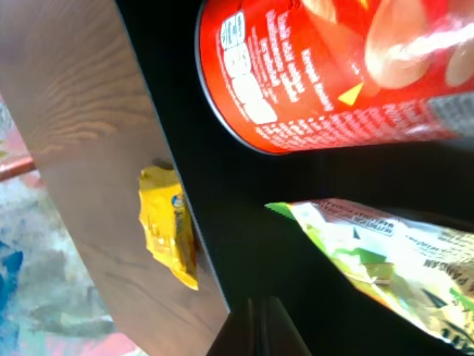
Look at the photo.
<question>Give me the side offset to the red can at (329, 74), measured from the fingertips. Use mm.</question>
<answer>right: 18mm</answer>
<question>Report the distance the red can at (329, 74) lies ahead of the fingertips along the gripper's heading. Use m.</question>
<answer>around 0.013m</answer>
